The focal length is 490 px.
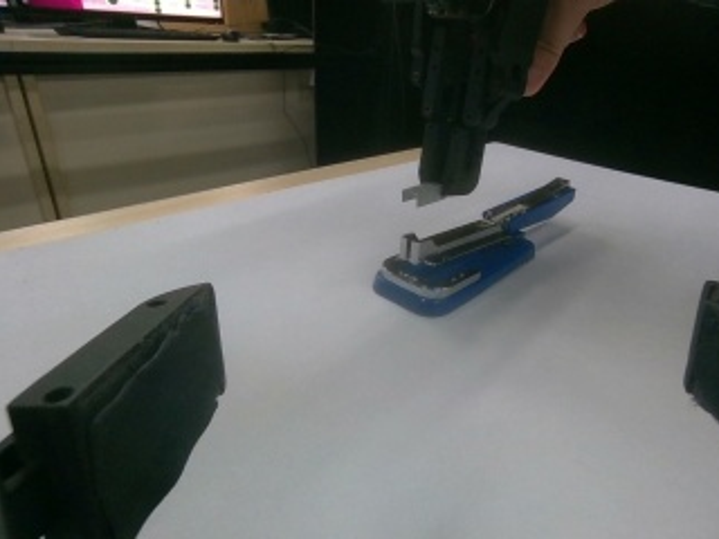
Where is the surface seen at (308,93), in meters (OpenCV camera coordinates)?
(-0.180, -0.641, 1.785)

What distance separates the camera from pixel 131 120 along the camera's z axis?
4.742 ft

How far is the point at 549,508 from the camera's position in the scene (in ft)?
0.56

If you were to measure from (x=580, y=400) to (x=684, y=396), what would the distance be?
0.176 ft

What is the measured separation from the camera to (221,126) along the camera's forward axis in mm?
1625

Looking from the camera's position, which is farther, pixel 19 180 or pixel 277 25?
pixel 277 25

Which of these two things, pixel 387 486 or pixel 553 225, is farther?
pixel 553 225

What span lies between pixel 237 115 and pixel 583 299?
153.8 cm

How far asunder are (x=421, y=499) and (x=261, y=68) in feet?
5.41

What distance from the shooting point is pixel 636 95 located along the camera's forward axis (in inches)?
29.02

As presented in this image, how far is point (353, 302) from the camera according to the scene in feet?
0.98

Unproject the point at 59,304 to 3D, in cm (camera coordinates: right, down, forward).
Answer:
(-17.2, 2.0, 29.4)

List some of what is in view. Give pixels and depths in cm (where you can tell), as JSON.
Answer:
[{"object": "stapler", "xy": [466, 257], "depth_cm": 31.5}, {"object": "strip", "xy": [421, 196]}]

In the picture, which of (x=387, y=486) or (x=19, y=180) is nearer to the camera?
(x=387, y=486)

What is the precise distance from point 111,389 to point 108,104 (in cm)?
155.8

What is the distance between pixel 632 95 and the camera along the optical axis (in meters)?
0.74

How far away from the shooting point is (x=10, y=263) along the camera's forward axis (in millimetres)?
337

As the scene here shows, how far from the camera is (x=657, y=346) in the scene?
26.2cm
